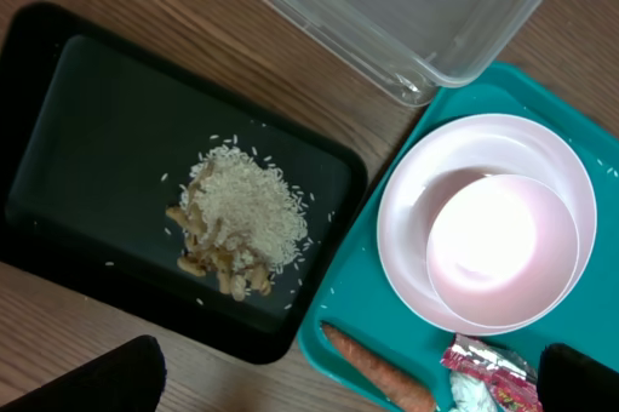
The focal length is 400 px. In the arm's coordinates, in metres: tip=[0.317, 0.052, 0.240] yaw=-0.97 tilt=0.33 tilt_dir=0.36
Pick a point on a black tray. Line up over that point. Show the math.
Black tray: at (99, 119)
Where the gripper would land: (328, 220)
Error right in the picture: about -0.184 m
Error up in the picture: about 0.082 m
Picture right, in the arm's axes = (cos(yaw), sin(yaw)) = (cos(-0.97), sin(-0.97)) = (0.565, -0.825)
Picture up, in the arm's axes = (-sin(yaw), cos(yaw)) = (0.825, 0.565)
Move = error right * picture right + error up * picture up = -0.184 * (0.565, -0.825) + 0.082 * (0.825, 0.565) = (-0.036, 0.198) m
New position = tip + move = (0.317, 0.052) + (-0.036, 0.198) = (0.281, 0.250) m
Distance to move = sqrt((-0.036)^2 + 0.198^2) = 0.201 m
Lined up to begin with (within 0.02 m)? 0.201 >= 0.02, so no
